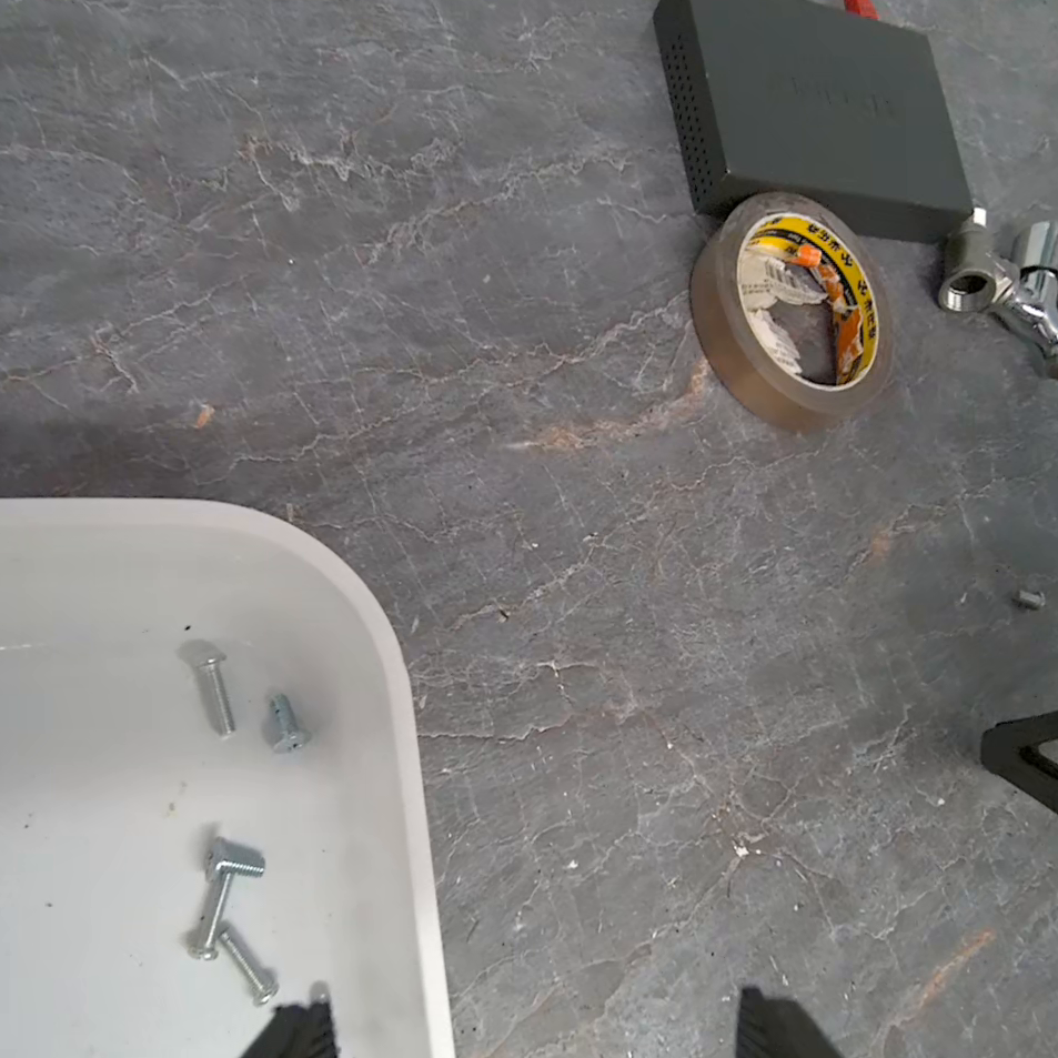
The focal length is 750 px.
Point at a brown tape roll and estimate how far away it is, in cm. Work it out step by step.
Location: (777, 221)
Edge pixels: (729, 217), (852, 411)
Apparent size = sqrt((852 - 729)^2 + (411 - 217)^2) = 230 px
Actual size: about 9.4 cm
Distance = focal length * actual size / apparent size = 750 * 9.4 / 230 = 30.7 cm
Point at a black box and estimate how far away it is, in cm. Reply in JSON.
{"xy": [807, 97], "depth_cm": 34.5}
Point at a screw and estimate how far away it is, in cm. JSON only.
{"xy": [230, 943], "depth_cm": 21.0}
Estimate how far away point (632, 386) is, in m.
0.307
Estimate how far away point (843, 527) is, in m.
0.336
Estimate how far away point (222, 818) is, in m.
0.218
